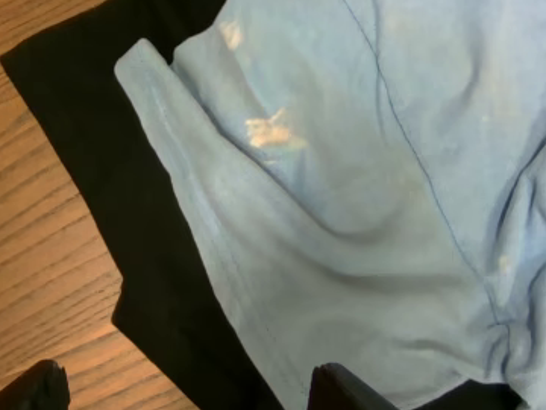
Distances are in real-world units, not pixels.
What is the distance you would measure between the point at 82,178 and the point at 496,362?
20.1 centimetres

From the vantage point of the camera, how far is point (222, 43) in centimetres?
22.0

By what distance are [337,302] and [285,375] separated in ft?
0.129

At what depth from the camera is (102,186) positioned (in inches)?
8.92

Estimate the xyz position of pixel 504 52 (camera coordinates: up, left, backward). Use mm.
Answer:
(70, -104, -246)

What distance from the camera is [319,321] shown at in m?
0.219

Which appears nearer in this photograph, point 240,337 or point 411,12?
point 240,337

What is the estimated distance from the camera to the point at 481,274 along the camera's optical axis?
0.238m

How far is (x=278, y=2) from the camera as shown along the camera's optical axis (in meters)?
0.231

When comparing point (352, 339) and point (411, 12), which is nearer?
point (352, 339)

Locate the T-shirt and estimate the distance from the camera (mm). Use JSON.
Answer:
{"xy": [358, 164], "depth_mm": 230}

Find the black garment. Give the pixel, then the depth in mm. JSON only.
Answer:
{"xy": [117, 164], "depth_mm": 227}

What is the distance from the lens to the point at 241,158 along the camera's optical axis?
213 millimetres

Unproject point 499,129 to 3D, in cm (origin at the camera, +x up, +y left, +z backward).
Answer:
(3.4, -10.0, -24.3)

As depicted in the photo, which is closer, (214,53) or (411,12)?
(214,53)

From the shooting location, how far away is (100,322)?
22.9 centimetres

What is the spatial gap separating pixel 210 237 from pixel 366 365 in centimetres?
8.7

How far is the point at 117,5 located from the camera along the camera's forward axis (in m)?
0.231

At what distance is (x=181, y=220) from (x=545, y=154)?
0.162m
